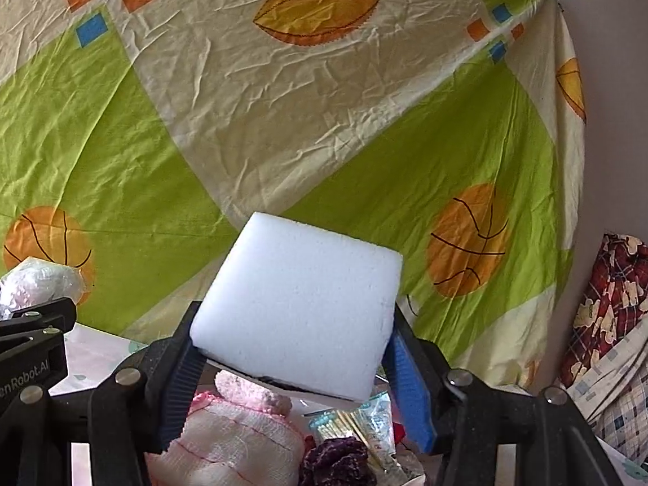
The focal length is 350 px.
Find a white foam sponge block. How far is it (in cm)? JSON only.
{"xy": [298, 305], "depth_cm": 10.2}
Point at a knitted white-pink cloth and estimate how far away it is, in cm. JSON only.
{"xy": [229, 473], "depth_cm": 16.3}
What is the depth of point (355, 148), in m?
0.392
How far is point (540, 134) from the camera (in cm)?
43.5
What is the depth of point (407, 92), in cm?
40.3
